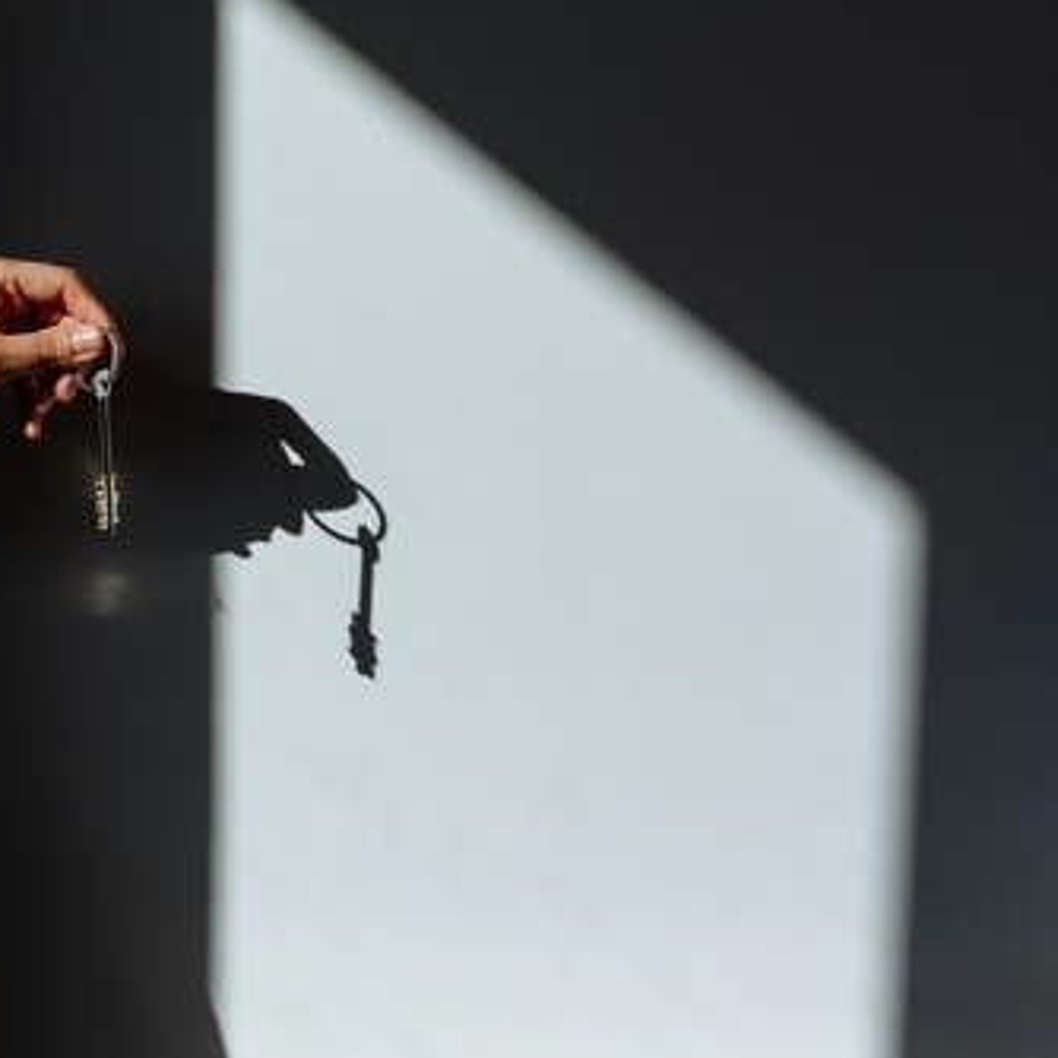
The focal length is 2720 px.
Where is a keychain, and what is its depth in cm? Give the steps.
Pixel: (106, 464)
Opposite edges: (106, 327), (106, 533)
Size in the image = 533 - 327 = 206 px
Real size ≈ 9.0 cm
Distance from the camera = focal length × real size / size in the image = 2720 × 9.0 / 206 = 118.8 cm
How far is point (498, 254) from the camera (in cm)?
121.4
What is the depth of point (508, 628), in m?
1.25
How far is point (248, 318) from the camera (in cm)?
123.2
